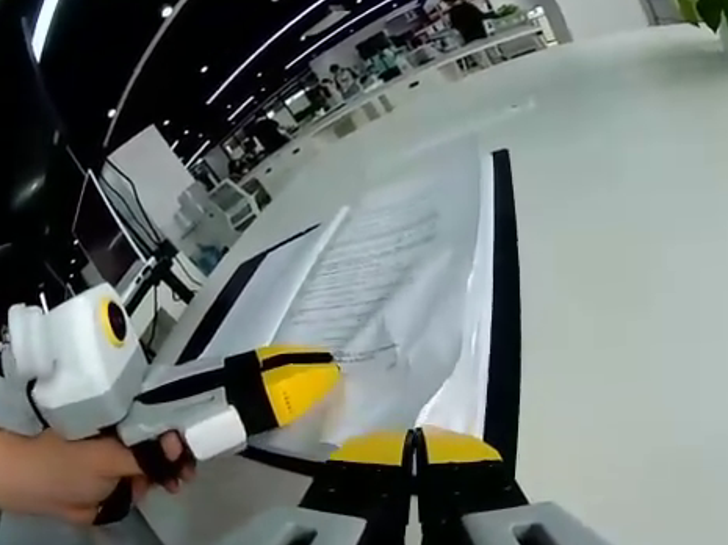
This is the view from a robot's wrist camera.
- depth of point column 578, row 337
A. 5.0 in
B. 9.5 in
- A. 5.0 in
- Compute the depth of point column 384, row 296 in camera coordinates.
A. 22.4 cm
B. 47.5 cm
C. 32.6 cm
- A. 22.4 cm
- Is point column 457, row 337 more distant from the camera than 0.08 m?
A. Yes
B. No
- A. Yes
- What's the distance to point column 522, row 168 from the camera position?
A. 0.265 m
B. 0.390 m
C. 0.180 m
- A. 0.265 m
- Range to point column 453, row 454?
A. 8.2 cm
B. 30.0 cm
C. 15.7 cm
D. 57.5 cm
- A. 8.2 cm
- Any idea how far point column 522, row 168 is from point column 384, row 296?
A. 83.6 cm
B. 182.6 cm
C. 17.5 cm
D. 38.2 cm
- C. 17.5 cm
